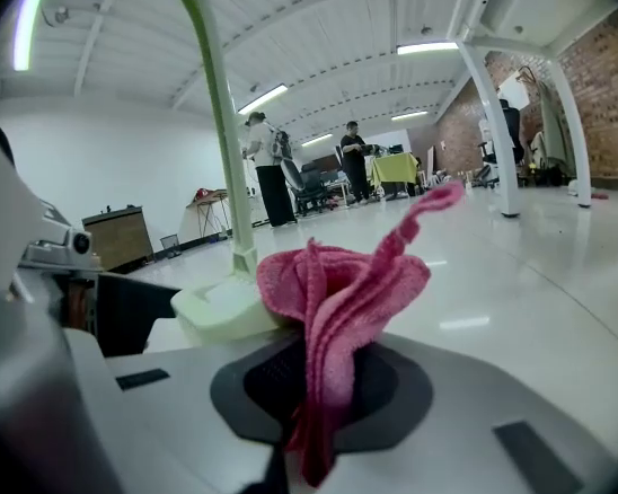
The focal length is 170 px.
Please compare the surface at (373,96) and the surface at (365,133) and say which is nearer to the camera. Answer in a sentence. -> The nearer to the camera, of the surface at (373,96) and the surface at (365,133), is the surface at (373,96).
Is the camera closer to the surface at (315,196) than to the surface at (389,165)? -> No
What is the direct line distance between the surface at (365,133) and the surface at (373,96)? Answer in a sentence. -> Going straight from the surface at (365,133) to the surface at (373,96) covers 5 ft.
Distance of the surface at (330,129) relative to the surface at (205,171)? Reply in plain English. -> Straight-line distance, the surface at (205,171) to the surface at (330,129): 15 ft.
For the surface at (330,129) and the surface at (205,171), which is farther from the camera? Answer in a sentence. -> Ranking the surface at (330,129) and the surface at (205,171) by depth, the farther comes out as the surface at (330,129).
